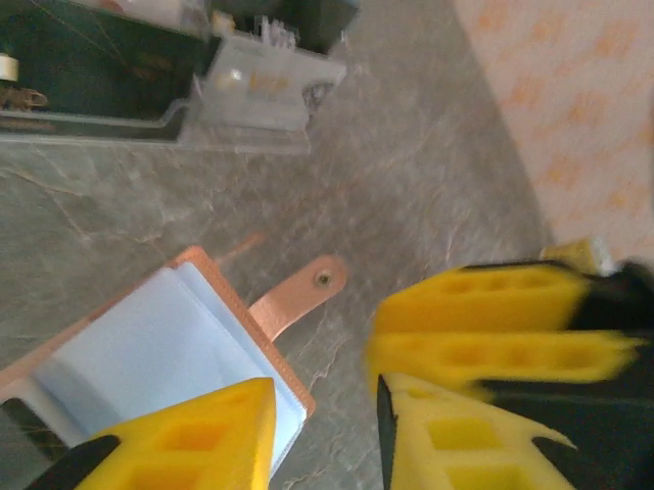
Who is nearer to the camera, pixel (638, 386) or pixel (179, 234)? pixel (638, 386)
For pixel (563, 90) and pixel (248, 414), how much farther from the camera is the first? 53.0 centimetres
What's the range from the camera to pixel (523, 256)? 48.9 centimetres
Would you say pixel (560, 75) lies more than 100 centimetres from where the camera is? no
